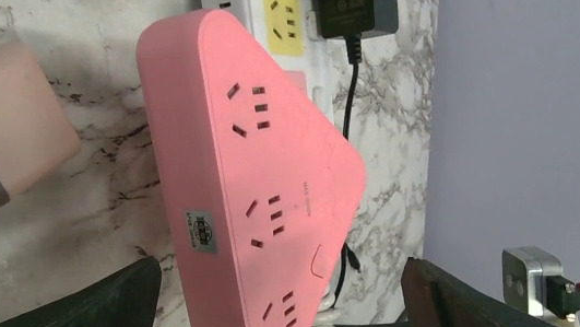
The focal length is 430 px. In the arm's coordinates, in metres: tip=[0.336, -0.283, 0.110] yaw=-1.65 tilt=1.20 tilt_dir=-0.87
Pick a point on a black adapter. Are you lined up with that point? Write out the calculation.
Black adapter: at (363, 9)
Where the gripper would land, going straight down: (263, 265)
Gap right in the image: about 0.097 m
Gap up in the image: about 0.112 m
Image right, in the arm's axes = (cos(yaw), sin(yaw)) = (cos(-1.65), sin(-1.65)) = (-0.079, -0.997)
Image up, in the arm's axes = (-sin(yaw), cos(yaw)) = (0.997, -0.079)
Move = gap right * image right + gap up * image up = 0.097 * (-0.079, -0.997) + 0.112 * (0.997, -0.079) = (0.104, -0.106) m
Goal = tip + move = (0.336, -0.283) + (0.104, -0.106) = (0.440, -0.389) m
Length of the move = sqrt(0.104^2 + (-0.106)^2) = 0.148 m
Lined up (within 0.02 m)? 0.148 >= 0.02, so no
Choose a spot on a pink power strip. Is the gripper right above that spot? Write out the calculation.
Pink power strip: at (263, 180)
Where the gripper would land, going straight down: (263, 265)
Gap right in the image: about 0.001 m
Gap up in the image: about 0.030 m
Image right, in the arm's axes = (cos(yaw), sin(yaw)) = (cos(-1.65), sin(-1.65)) = (-0.079, -0.997)
Image up, in the arm's axes = (-sin(yaw), cos(yaw)) = (0.997, -0.079)
Move = gap right * image right + gap up * image up = 0.001 * (-0.079, -0.997) + 0.030 * (0.997, -0.079) = (0.030, -0.003) m
Goal = tip + move = (0.336, -0.283) + (0.030, -0.003) = (0.366, -0.286) m
Length of the move = sqrt(0.030^2 + (-0.003)^2) = 0.030 m
Lined up (within 0.02 m)? 0.030 >= 0.02, so no
